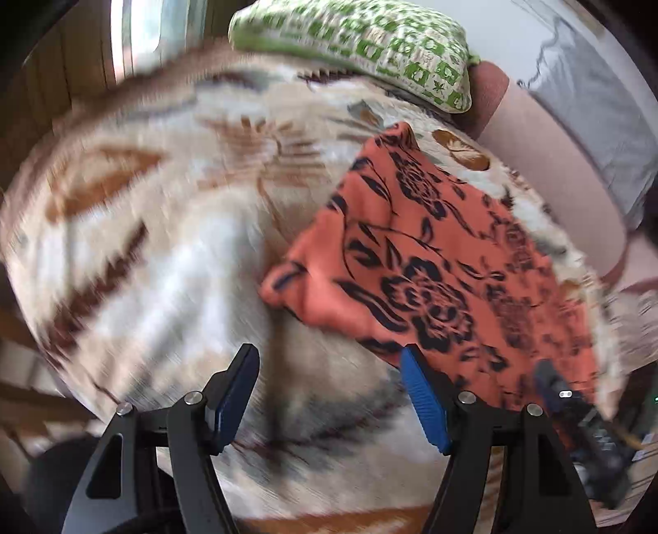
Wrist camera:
Depth ordering question: the surface at <446, 153> in front of the surface at <359, 406> relative to the camera?
Answer: No
Estimate depth: the surface at <490, 244>. I need it in centimeters.
Answer: Roughly 22.9 cm
Guess how far the surface at <137, 256> is from the lens. I need it in centimeters.
Answer: Roughly 13.7 cm
Give me the range from the camera to the surface at <473, 298>. I need it in centimeters.
Answer: Roughly 17.1 cm
Is the gap between the camera and the surface at <420, 278> smaller than 6.7 cm?
Answer: No
Checking: how far is the surface at <420, 278> from the surface at <359, 406> (centimeters)?
Answer: Roughly 9.4 cm
